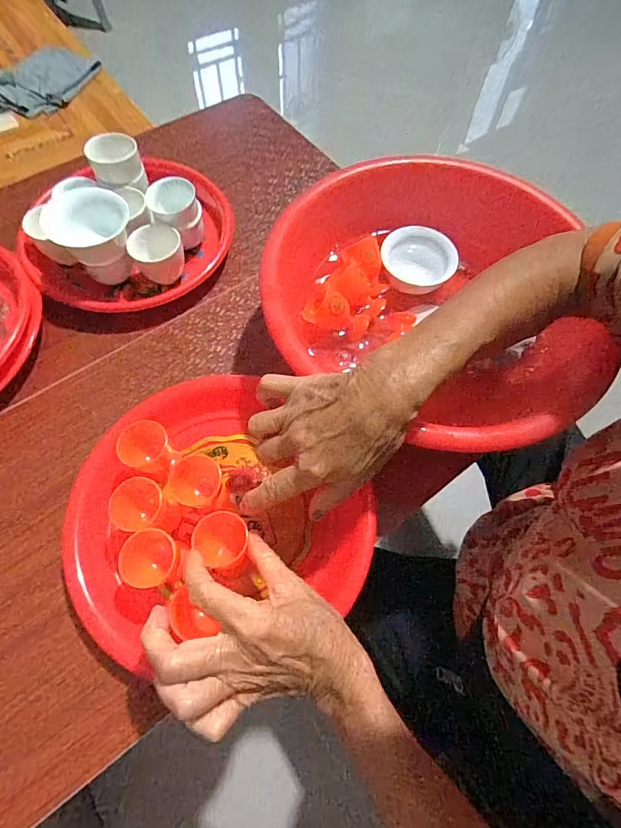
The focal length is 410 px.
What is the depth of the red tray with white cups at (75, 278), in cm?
47.7
